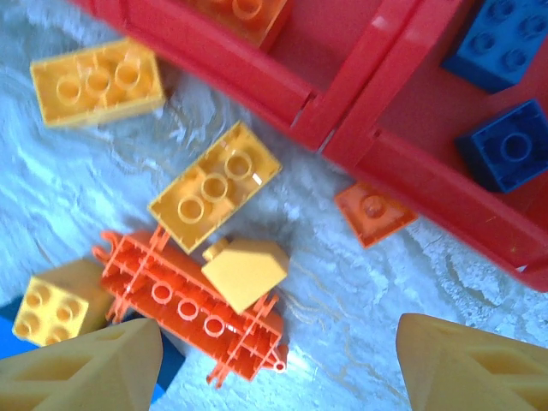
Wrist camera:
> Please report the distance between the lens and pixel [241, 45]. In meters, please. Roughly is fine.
0.14 m
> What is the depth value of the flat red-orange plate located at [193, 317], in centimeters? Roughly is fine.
17 cm
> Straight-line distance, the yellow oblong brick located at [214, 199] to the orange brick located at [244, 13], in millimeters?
88 mm
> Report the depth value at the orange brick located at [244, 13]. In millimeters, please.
154 mm
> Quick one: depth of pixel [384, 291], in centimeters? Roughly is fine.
19 cm
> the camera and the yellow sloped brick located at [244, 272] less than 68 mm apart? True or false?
False
